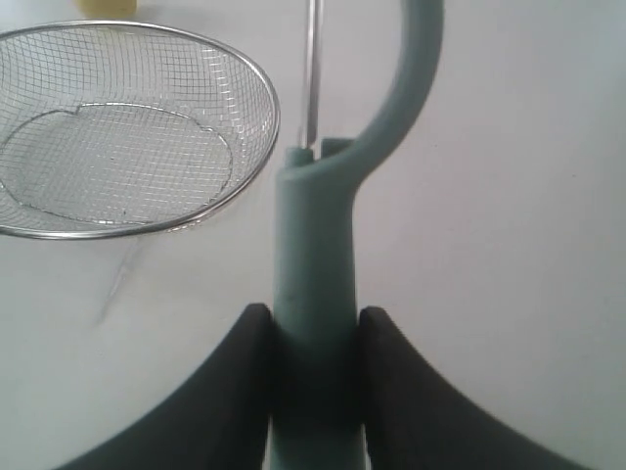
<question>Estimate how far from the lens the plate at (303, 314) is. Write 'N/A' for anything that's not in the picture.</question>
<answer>N/A</answer>
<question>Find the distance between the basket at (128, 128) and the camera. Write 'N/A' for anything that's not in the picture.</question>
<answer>That's 17.4 inches.</answer>
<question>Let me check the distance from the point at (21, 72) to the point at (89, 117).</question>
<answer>roughly 2.8 inches</answer>
